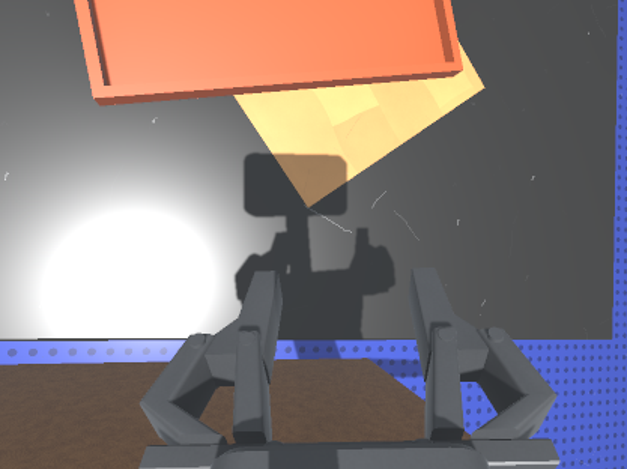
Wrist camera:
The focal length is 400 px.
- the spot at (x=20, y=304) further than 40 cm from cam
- no
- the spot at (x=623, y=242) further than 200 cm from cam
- no
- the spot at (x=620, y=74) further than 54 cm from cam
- yes
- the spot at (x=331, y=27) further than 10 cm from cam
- yes
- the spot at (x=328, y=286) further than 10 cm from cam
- yes
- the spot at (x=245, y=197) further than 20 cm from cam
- yes
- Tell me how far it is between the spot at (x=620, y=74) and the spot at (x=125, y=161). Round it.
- 158 cm
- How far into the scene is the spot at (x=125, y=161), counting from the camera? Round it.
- 28 cm
